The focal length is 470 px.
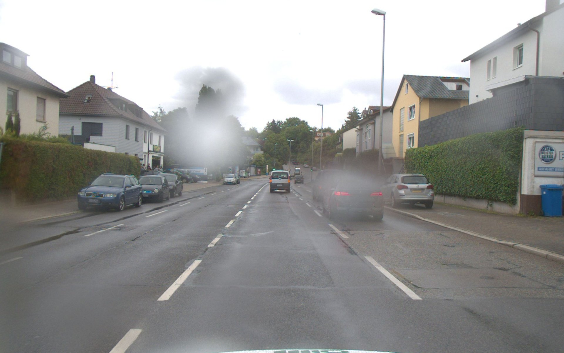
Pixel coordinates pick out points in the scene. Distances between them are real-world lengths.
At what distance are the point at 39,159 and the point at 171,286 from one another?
15.5 metres

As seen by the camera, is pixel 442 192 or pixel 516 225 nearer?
pixel 516 225

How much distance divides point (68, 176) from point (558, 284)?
21318mm

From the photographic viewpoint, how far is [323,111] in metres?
61.7

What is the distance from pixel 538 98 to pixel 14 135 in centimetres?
2213

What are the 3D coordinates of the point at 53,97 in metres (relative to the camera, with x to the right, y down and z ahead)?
(-16.65, -5.19, 33.89)

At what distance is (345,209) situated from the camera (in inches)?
618

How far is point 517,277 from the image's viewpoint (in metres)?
7.34

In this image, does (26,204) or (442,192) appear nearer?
(26,204)

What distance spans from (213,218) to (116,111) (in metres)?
35.2

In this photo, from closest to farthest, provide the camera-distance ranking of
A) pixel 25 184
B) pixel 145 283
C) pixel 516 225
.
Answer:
pixel 145 283 → pixel 516 225 → pixel 25 184

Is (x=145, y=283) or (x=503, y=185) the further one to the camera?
(x=503, y=185)

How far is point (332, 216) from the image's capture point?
53.5ft

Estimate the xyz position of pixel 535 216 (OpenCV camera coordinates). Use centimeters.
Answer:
(878, 143, 1673)

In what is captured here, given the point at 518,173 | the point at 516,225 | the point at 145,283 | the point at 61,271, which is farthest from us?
the point at 518,173

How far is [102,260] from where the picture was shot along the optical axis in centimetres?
855

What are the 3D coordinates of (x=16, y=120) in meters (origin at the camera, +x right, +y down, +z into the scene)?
(-16.55, -3.08, 29.02)

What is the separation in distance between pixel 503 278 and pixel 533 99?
12.5 m

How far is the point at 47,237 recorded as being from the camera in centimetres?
1157

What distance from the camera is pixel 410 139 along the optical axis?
5016 centimetres

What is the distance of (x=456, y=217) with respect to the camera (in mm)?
16939

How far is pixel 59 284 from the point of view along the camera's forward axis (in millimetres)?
6650

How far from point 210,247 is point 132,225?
202 inches
